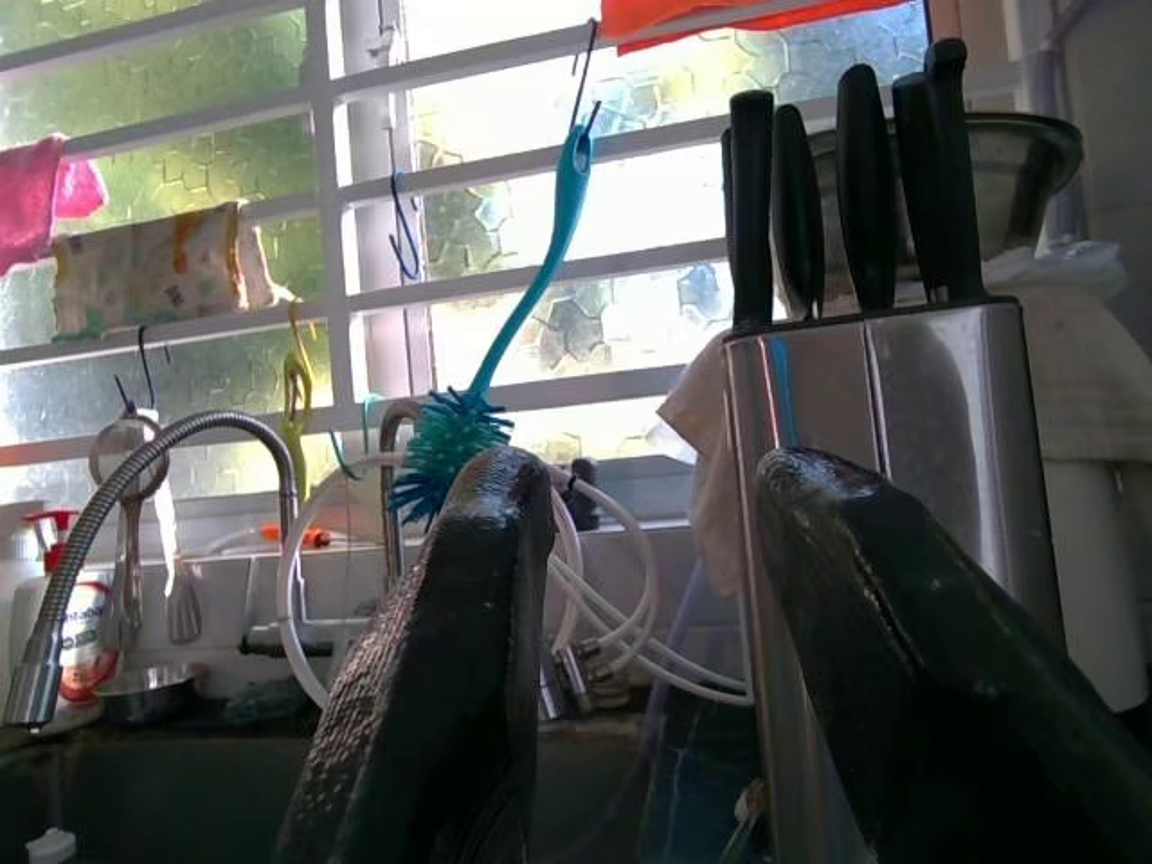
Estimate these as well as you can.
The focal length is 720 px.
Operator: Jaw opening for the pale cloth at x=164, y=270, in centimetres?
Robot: roughly 10.9 centimetres
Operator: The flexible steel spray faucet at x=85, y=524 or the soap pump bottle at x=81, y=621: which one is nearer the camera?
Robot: the flexible steel spray faucet
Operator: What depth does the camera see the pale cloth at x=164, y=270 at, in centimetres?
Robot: roughly 71.0 centimetres
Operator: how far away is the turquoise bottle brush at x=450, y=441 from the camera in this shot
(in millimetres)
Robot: roughly 430 millimetres
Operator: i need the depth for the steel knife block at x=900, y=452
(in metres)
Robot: roughly 0.256 metres
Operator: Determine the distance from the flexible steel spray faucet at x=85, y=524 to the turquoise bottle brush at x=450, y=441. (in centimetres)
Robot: roughly 26.0 centimetres
